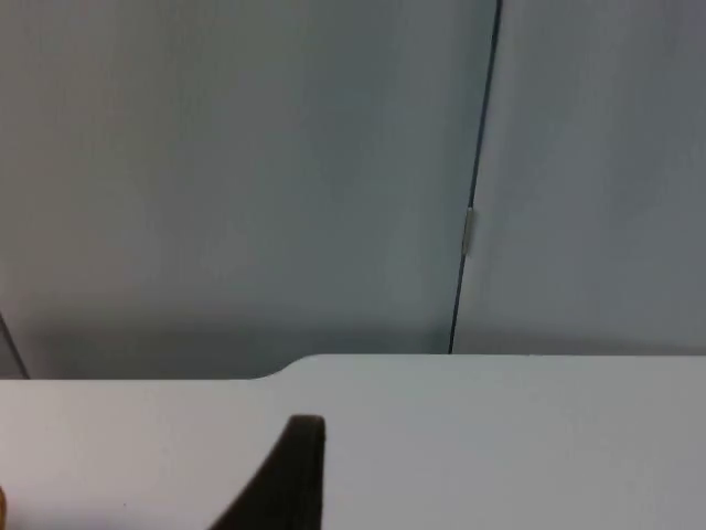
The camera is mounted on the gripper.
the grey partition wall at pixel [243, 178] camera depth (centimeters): 53.5
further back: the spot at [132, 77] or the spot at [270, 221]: spot at [270, 221]
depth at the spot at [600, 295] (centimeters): 60.5
